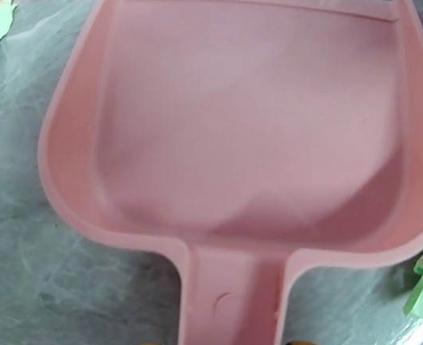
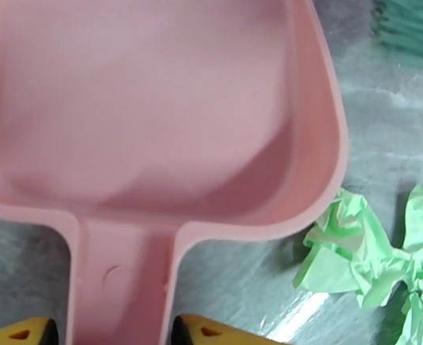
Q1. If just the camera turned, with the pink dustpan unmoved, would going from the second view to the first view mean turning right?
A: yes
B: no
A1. B

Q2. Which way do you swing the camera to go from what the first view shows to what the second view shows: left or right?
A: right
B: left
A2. A

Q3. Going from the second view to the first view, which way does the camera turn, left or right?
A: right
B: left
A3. B

